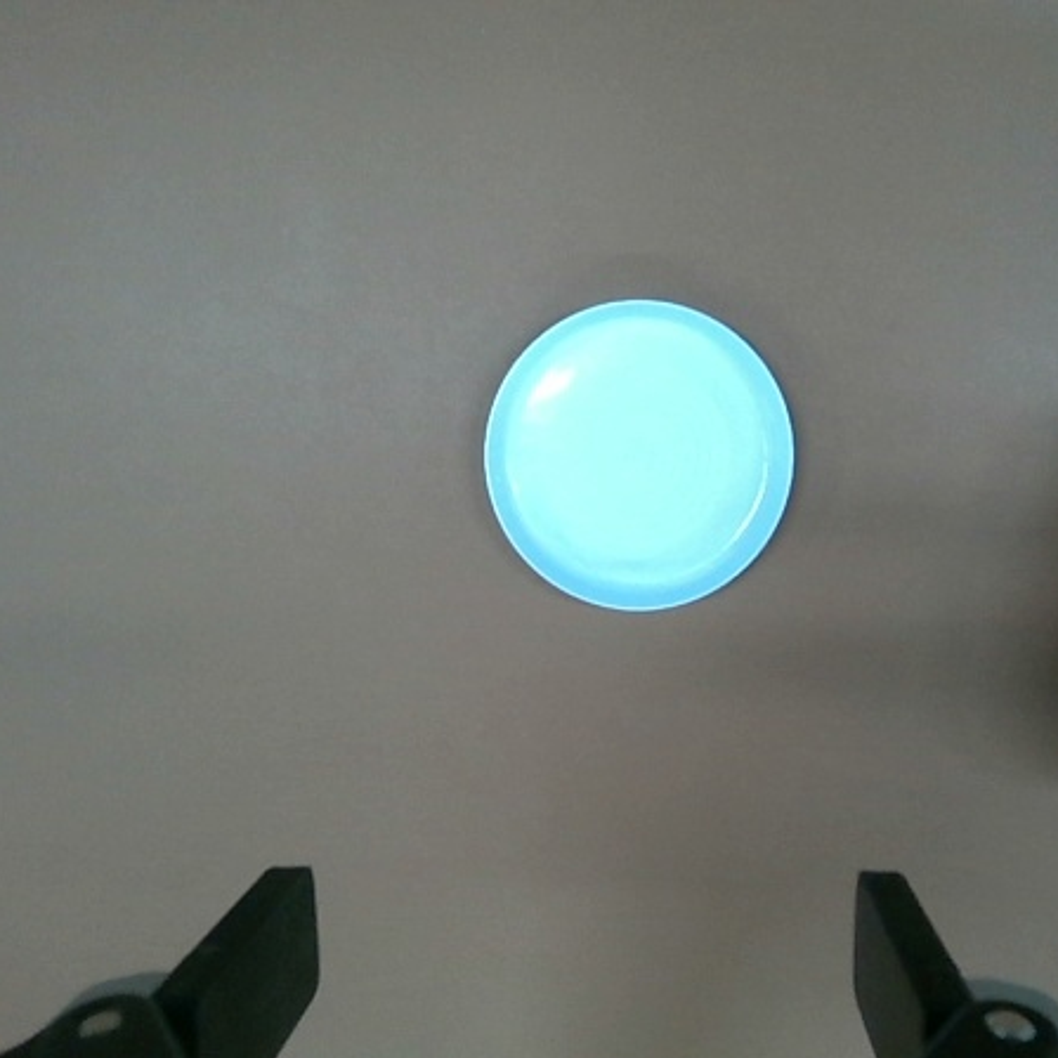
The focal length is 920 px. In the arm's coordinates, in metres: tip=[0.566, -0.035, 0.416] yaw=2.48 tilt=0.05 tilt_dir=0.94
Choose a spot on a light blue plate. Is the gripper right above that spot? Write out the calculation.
Light blue plate: pixel (638, 449)
Spot straight below the gripper: (625, 586)
Error right in the picture ~ 0.010 m
Error up in the picture ~ 0.085 m
Picture right, in the arm's axes = (cos(yaw), sin(yaw)) = (cos(2.48), sin(2.48)) = (-0.789, 0.614)
Picture up, in the arm's axes = (-sin(yaw), cos(yaw)) = (-0.614, -0.789)
Move = error right * picture right + error up * picture up = 0.010 * (-0.789, 0.614) + 0.085 * (-0.614, -0.789) = (-0.060, -0.061) m
Goal = tip + move = (0.566, -0.035) + (-0.060, -0.061) = (0.506, -0.096) m
Distance to move = sqrt((-0.060)**2 + (-0.061)**2) = 0.086 m
Lined up (within 0.02 m)? 0.086 >= 0.02, so no
